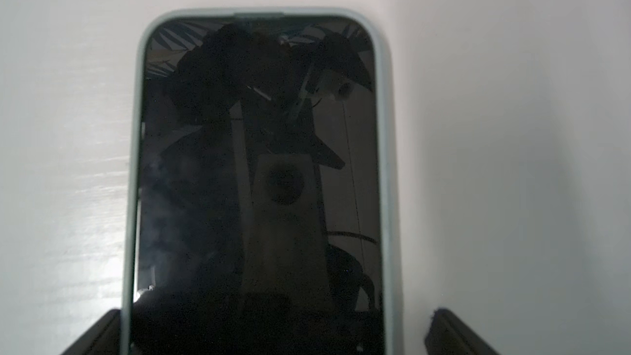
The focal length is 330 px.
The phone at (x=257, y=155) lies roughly 5cm from the fingertips.
